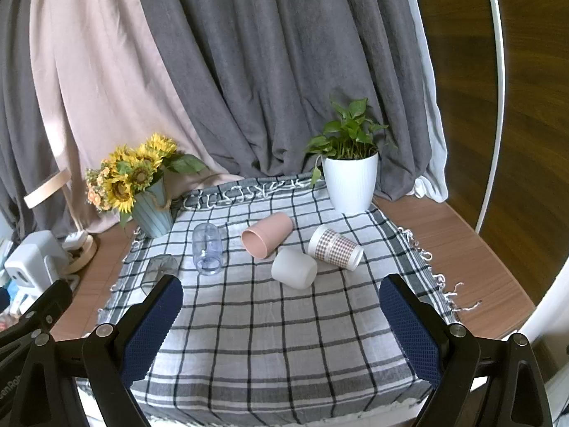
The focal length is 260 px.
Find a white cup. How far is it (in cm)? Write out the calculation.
Position in the image: (294, 268)
Edge pixels: (287, 285), (302, 252)
Apparent span = √((302 − 287)² + (285 − 252)²) = 36 px
Real span ≈ 6.5 cm
Distance = focal length × real span / apparent span = 260 × 6.5 / 36 = 46.9 cm
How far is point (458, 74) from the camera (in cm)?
41.6
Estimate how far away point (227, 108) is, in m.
0.63
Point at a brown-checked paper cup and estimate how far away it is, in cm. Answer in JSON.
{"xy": [334, 247], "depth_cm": 45.9}
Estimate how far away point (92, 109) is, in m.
0.56
